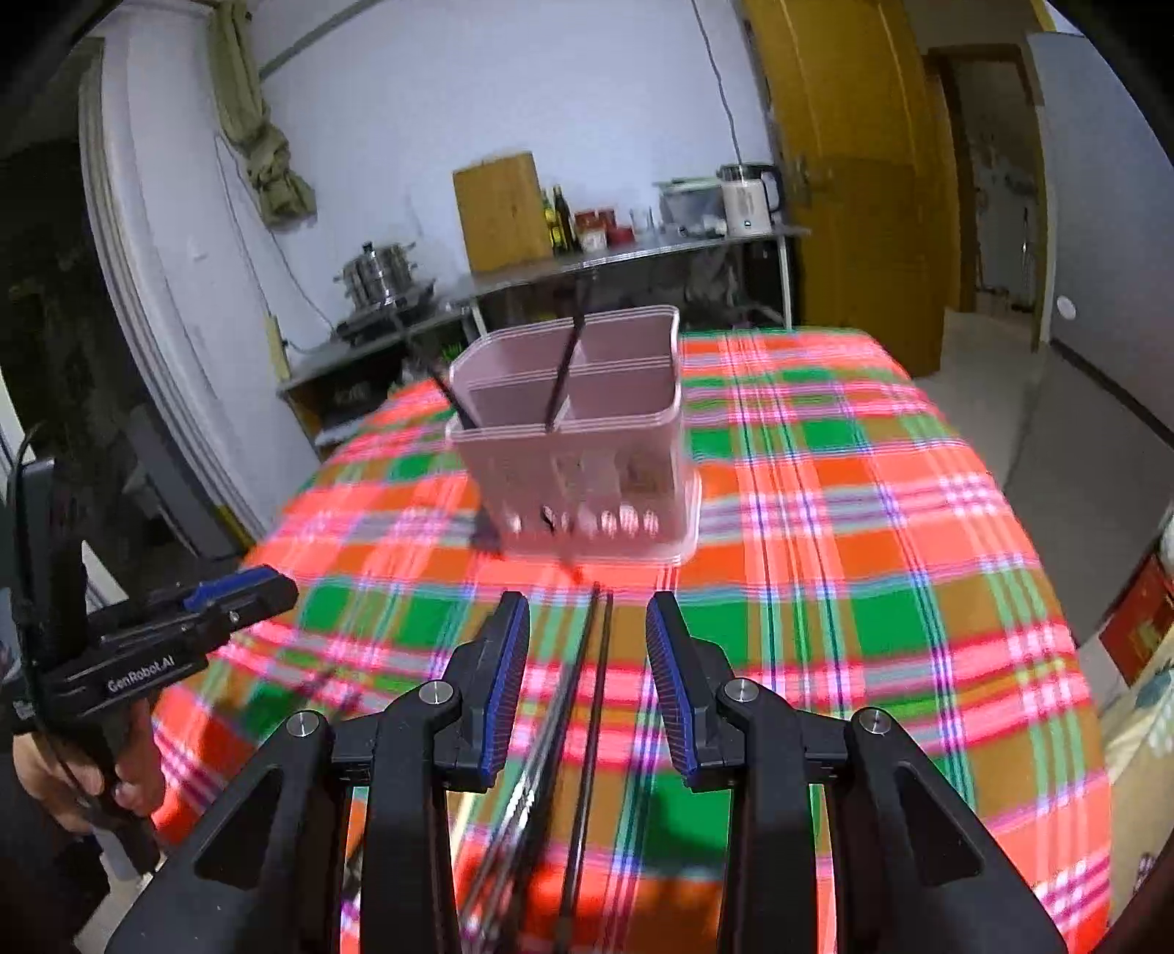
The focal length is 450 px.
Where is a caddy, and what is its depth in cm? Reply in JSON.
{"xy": [580, 456], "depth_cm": 25.7}
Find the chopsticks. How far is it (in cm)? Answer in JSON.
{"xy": [596, 706], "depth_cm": 22.6}
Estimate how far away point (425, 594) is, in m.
0.321
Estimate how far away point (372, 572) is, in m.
0.351
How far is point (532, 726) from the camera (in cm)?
22.5
